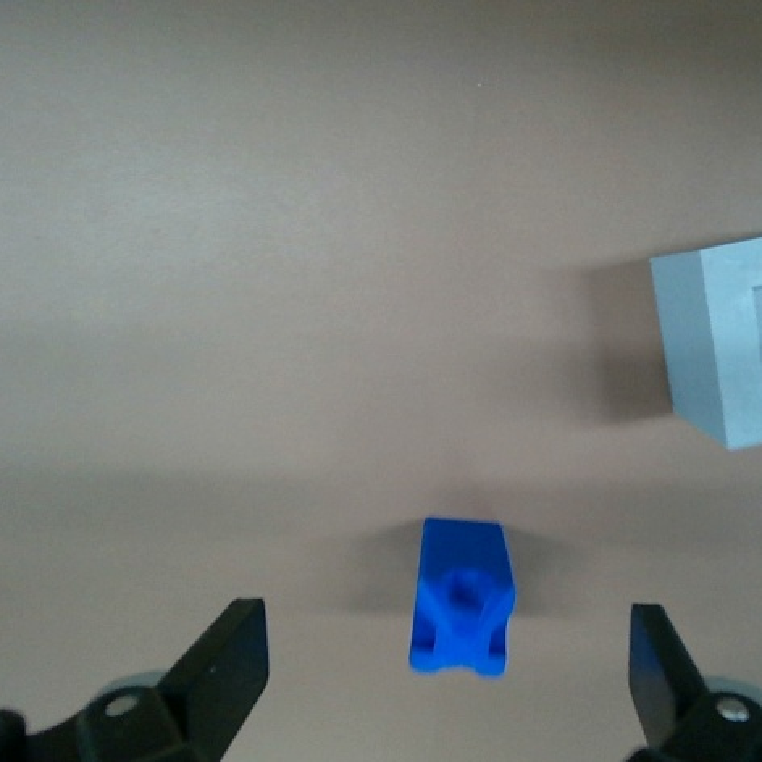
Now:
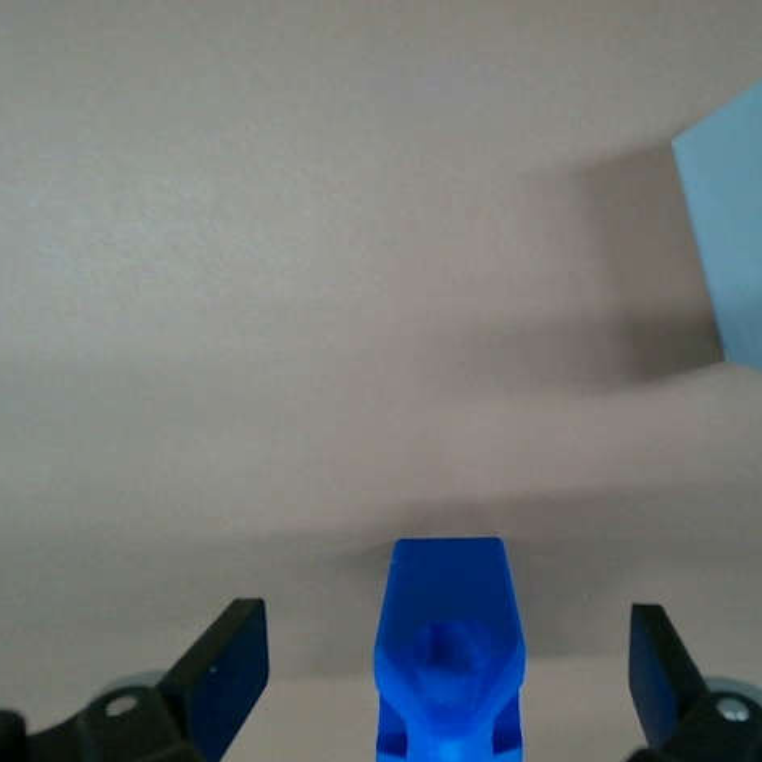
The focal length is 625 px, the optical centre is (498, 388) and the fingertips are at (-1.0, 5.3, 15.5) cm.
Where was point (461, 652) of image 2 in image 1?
[472, 594]
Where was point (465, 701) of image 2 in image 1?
[474, 621]
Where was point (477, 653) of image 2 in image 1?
[482, 595]
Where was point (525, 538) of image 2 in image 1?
[519, 527]
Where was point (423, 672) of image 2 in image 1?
[448, 599]
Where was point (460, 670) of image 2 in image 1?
[471, 604]
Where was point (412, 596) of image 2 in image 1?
[439, 553]
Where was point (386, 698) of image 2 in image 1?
[422, 612]
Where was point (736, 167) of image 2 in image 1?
[684, 293]
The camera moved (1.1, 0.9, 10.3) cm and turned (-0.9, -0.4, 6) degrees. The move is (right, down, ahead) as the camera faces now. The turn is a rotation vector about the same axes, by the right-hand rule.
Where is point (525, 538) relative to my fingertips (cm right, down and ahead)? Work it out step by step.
Match in image 1: (519, 527)
Lens distortion: small, but the parallax is too slight for a reliable depth
Estimated depth ≈ 26.4 cm
Right of the camera = (x - centre x) × depth / focal length = (525 - 498) × 26.4 / 625 = 1.1 cm
Down from the camera = (y - centre y) × depth / focal length = (538 - 388) × 26.4 / 625 = 6.3 cm
Offset = (right, down, depth) - fingertips = (1.1, 6.3, 26.4) - (-1.0, 5.3, 15.5) = (2.1, 1.0, 10.9) cm
Is that point where the fingertips would close? no
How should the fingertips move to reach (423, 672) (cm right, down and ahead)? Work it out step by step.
Match in image 1: (448, 599)
Lens distortion: small
Without the rotation = (448, 599) rotated by (0.9, 0.4, -6) degrees = (474, 592)
Disparity in y = 592 - 672 = -80 px
Pixels from centre = 592 - 388 = 204 px
Depth = (focal length × move down - pixels from centre × move ahead) / disparity = (625 × 0.9 - 204 × 10.3) / (-80) = (562.5 - 2101.2) / (-80) = -1538.7 / (-80) = 19.2 cm
Right of the camera = (x - centre x) × depth / focal length = (423 - 498) × 19.2 / 625 = -2.3 cm
Down from the camera = (y - centre y) × depth / focal length = (672 - 388) × 19.2 / 625 = 8.7 cm
Offset = (right, down, depth) - fingertips = (-2.3, 8.7, 19.2) - (-1.0, 5.3, 15.5) = (-1.3, 3.4, 3.7) cm
Is that point where the fingertips would close? no
